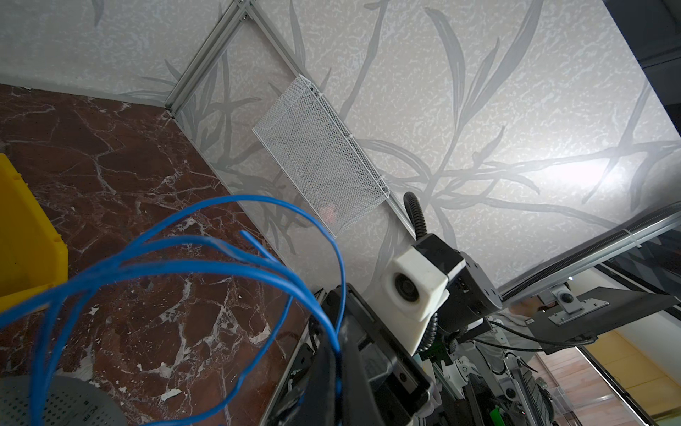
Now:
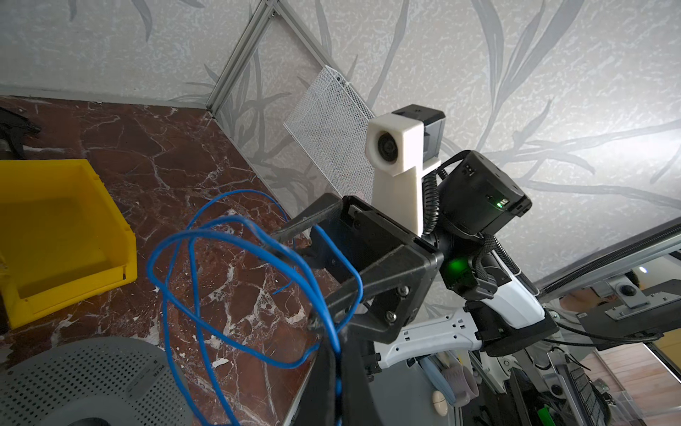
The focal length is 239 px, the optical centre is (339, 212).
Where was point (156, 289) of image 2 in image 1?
[93, 311]
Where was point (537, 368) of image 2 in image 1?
[493, 374]
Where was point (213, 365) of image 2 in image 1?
[162, 399]
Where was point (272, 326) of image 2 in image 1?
[233, 348]
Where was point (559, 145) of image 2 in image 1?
[511, 167]
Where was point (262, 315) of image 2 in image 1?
[222, 335]
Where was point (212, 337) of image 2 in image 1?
[162, 364]
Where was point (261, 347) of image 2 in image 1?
[221, 372]
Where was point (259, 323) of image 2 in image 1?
[219, 345]
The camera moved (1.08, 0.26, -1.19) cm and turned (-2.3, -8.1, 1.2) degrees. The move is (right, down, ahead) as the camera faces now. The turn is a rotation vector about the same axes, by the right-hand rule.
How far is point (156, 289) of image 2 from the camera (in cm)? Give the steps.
Match in image 1: (93, 311)
Lens distortion: small
With the camera's turn undone = (93, 311) rotated by (2.3, 8.1, -1.2) degrees = (159, 293)
Shift in y = 293 - 289 = 4 px, too small to triangulate
Estimated depth ≈ 40.3 cm
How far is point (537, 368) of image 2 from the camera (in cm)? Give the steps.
Match in image 1: (493, 374)
Lens distortion: small, but non-square pixels can throw off triangulation
Estimated depth ≈ 66.2 cm
